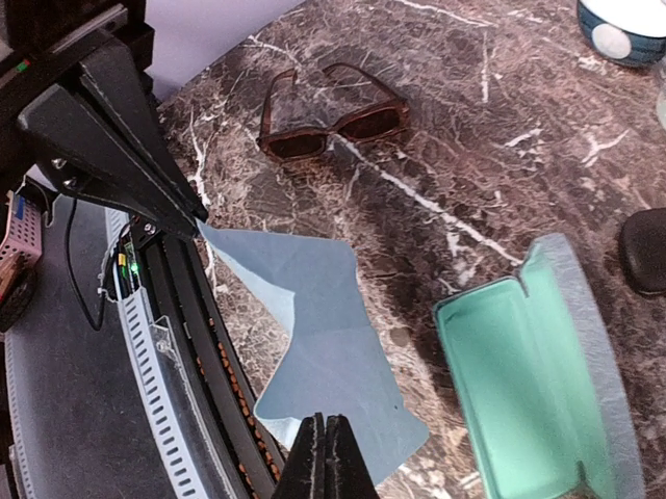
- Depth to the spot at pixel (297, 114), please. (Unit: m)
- Roughly 0.377 metres.
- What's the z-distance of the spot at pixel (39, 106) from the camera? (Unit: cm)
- Around 8.5 centimetres.
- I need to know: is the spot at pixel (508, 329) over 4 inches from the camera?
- Yes.
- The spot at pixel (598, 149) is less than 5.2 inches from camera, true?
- No.
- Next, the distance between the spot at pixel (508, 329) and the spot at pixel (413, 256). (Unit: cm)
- approx 9.2 centimetres
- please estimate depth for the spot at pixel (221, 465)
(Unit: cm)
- About 26.1 centimetres.
